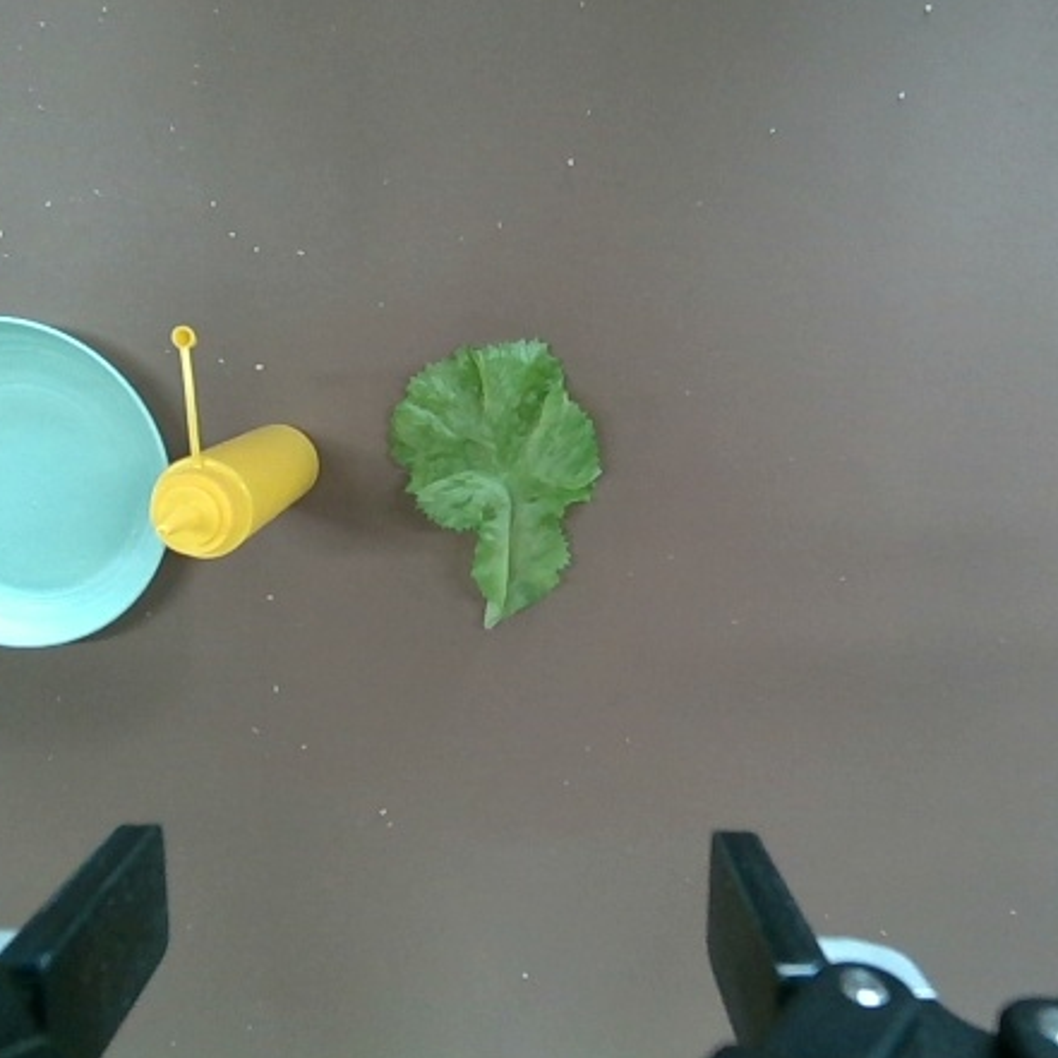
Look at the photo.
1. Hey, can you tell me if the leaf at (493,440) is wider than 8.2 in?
No
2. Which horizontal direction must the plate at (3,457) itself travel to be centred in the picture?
right
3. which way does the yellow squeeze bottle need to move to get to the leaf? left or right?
right
